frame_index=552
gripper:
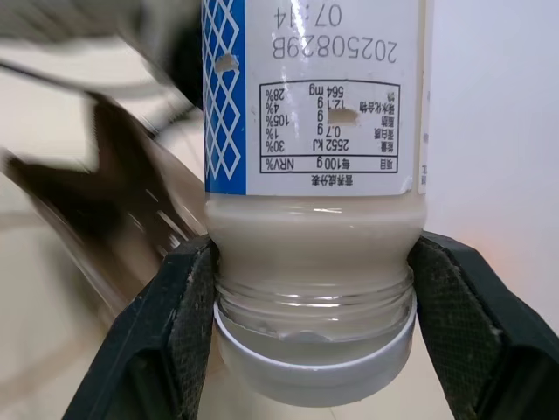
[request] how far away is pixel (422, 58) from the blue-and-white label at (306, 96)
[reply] ~1.2 in
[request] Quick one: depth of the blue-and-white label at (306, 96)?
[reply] ~2.7 in
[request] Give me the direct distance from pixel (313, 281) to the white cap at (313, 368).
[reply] ~0.7 in
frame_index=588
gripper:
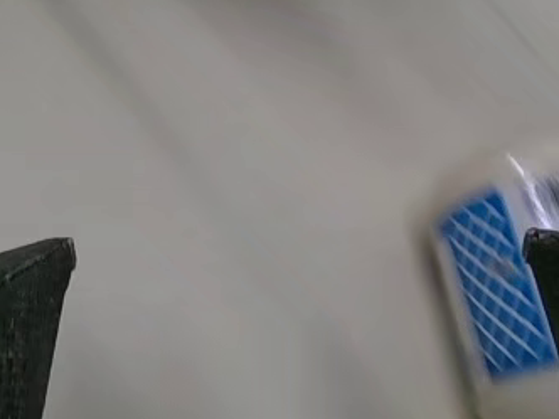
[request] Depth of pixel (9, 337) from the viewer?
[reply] ~3.0 in
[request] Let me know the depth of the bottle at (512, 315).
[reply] ~7.3 in
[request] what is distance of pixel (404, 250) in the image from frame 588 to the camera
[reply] ~8.7 in
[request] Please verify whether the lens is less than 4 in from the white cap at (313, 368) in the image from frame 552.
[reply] Yes
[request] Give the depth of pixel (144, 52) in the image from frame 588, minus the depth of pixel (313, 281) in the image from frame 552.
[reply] 5.3 in
